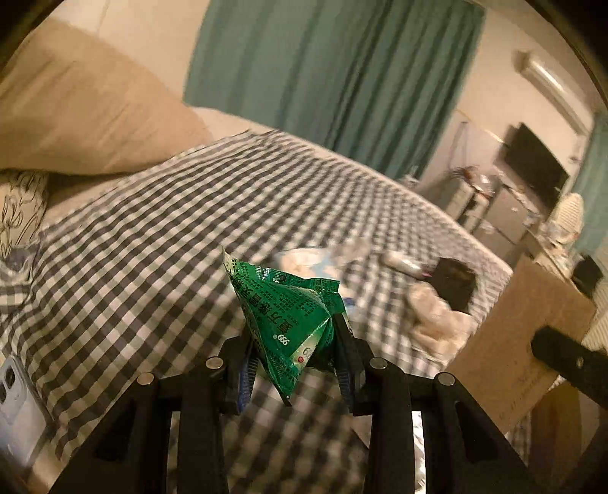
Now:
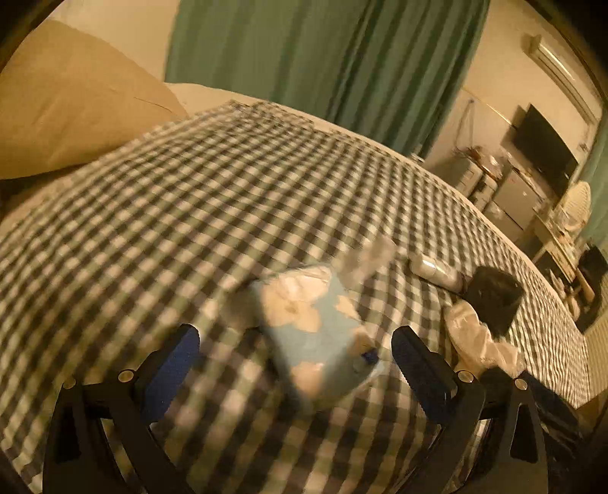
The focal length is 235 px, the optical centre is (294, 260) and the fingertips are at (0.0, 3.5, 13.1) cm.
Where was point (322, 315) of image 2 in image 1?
[316, 274]
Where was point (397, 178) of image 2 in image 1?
[379, 196]
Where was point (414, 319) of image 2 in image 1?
[382, 292]
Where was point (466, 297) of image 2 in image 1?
[428, 280]
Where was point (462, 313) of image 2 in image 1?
[421, 288]
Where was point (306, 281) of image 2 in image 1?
[308, 255]
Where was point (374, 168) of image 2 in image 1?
[361, 188]
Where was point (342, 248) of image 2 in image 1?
[331, 243]
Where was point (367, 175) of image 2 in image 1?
[354, 194]
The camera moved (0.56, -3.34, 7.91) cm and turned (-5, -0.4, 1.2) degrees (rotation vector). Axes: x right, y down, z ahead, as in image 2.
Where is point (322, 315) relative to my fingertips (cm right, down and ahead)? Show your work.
Match in image 1: (316, 274)
Lens distortion: small
With the camera's turn undone = (316, 274) rotated by (5, 0.4, -1.2) degrees = (318, 253)
Parallax in y = 253 − 315 = -62 px
Pixels from centre = 253 − 260 = -7 px
Depth = (focal length × move down − pixels from centre × move ahead) ÷ parallax = (235 × (-3.34) − (-7) × 7.91) ÷ (-62) = (-784.9 − (-55.37)) ÷ (-62) = -729.53 ÷ (-62) = 11.8 cm
Right of the camera = (x − centre x) × depth ÷ focal length = (322 − 294) × 11.8 ÷ 235 = 1.4 cm
Down from the camera = (y − centre y) × depth ÷ focal length = (315 − 260) × 11.8 ÷ 235 = 2.8 cm
From the fingertips = (right, down, depth) − fingertips = (1.4, 2.8, 11.8) − (0.0, 3.5, 13.1) = (1.4, -0.7, -1.3) cm
If I closed now, would that point be between the fingertips? yes
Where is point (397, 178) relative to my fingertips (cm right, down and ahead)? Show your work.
Match in image 1: (379, 196)
Lens distortion: too large to triangulate
Estimated depth ≈ 28.8 cm
Right of the camera ≈ 14.2 cm
Down from the camera ≈ -11.4 cm
From the fingertips = (right, down, depth) − fingertips = (14.2, -11.4, 28.8) − (0.0, 3.5, 13.1) = (14.2, -14.9, 15.7) cm
If I closed now, would that point be between the fingertips? no
